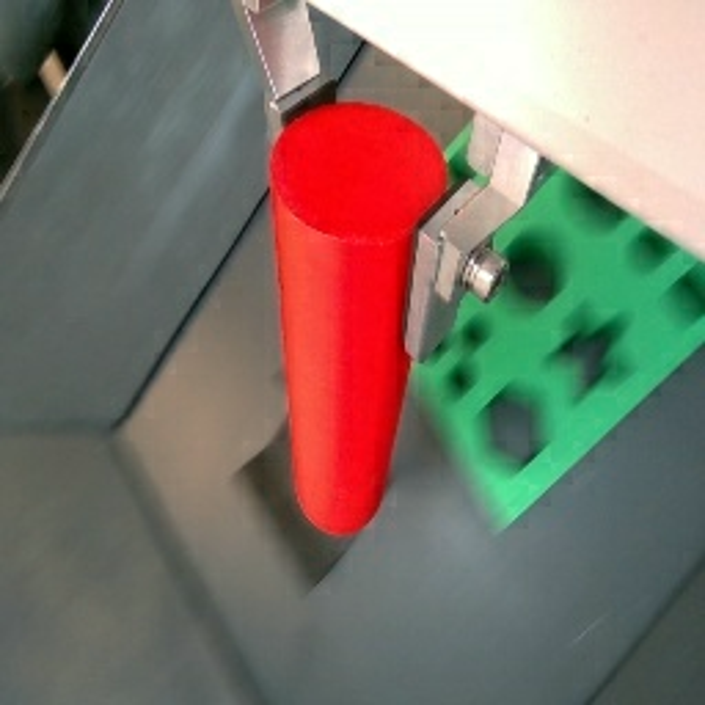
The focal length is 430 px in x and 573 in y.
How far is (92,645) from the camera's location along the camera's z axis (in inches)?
16.97

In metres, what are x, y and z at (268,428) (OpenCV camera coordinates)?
(-0.085, 0.064, 0.483)

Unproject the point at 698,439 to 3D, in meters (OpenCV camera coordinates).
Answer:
(0.292, 0.054, 0.351)

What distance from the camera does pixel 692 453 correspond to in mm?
351

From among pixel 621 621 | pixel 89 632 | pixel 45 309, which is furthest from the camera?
pixel 45 309

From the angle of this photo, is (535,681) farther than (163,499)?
No

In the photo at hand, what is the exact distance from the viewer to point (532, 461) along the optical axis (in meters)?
0.34

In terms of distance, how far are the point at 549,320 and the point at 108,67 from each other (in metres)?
0.48

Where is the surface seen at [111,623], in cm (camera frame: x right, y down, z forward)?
(-24.3, 21.3, 44.4)

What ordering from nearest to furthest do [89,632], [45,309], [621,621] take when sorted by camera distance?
[621,621] → [89,632] → [45,309]

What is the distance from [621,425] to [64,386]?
60.5cm

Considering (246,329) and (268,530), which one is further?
(246,329)

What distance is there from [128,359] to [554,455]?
1.573 feet

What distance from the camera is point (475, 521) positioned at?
0.40 metres

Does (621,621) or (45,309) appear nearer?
(621,621)

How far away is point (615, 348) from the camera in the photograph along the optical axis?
0.34 metres

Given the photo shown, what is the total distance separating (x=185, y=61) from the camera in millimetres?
467

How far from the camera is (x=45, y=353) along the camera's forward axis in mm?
510

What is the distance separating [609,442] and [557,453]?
0.07 meters

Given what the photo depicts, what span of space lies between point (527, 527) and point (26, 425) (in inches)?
22.80

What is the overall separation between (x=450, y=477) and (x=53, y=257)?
1.551 ft

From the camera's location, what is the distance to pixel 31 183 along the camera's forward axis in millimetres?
463

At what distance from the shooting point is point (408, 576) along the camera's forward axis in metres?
0.41
